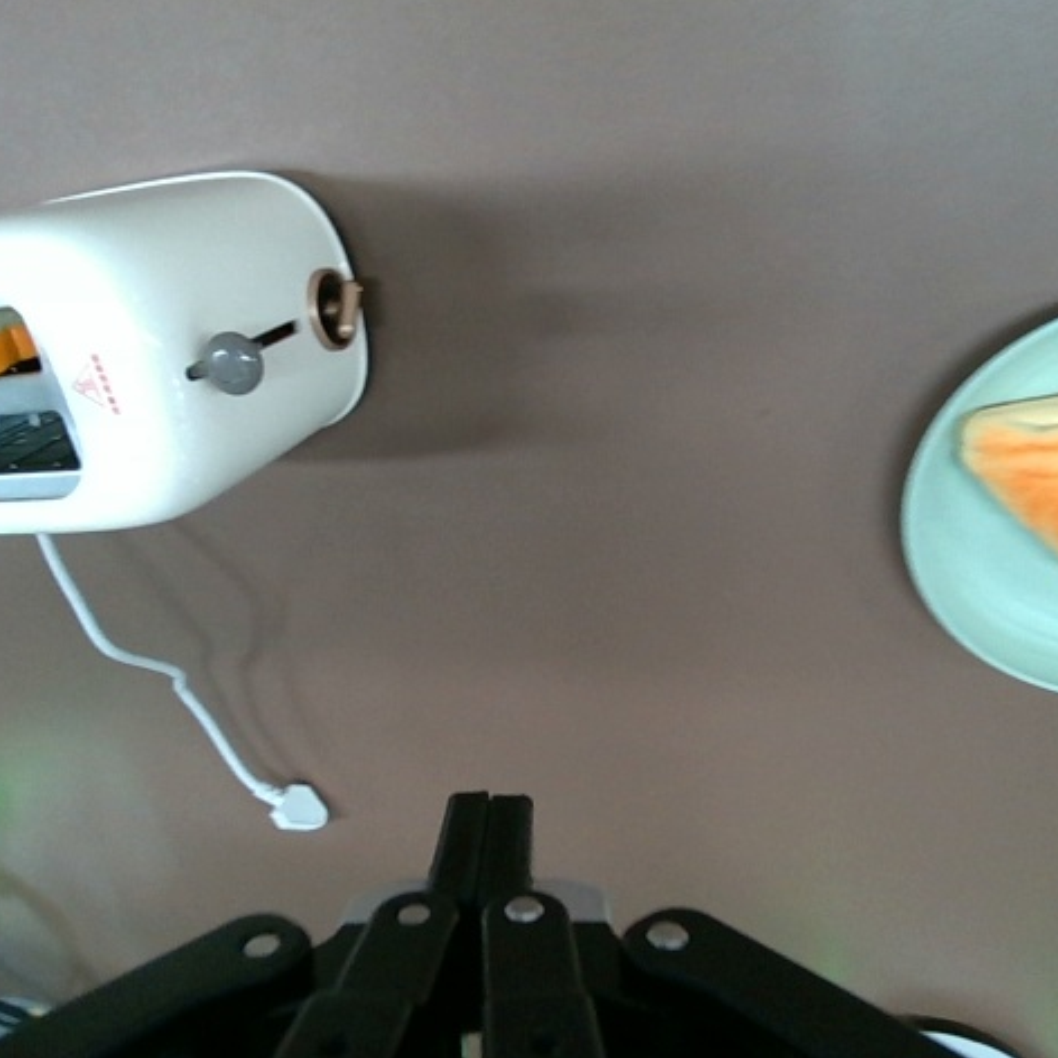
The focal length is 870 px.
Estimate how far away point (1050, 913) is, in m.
0.51
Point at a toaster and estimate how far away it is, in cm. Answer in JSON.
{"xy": [164, 321], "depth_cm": 32.1}
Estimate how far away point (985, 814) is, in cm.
49.1
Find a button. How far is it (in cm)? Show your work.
Location: (231, 362)
Edges: (205, 352), (263, 376)
Size in pixels = sqrt((263 - 205)^2 + (376 - 352)^2) = 63 px
Actual size: about 2.3 cm
Distance = focal length * actual size / size in pixels = 870 * 2.3 / 63 = 31.8 cm
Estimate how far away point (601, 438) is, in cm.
45.5
